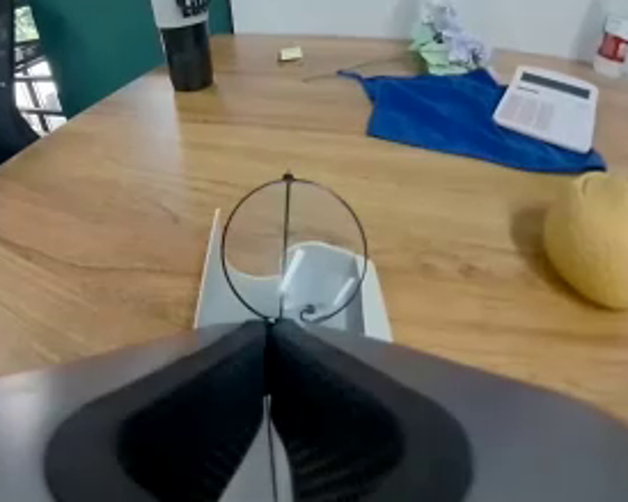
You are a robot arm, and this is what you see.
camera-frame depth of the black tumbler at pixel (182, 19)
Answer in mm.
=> The black tumbler at pixel (182, 19) lies at roughly 379 mm from the camera.
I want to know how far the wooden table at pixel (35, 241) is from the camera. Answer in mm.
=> By my estimate, the wooden table at pixel (35, 241) is 245 mm from the camera.
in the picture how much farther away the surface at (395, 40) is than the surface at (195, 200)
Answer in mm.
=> The difference in camera distance, the surface at (395, 40) minus the surface at (195, 200), is 358 mm.
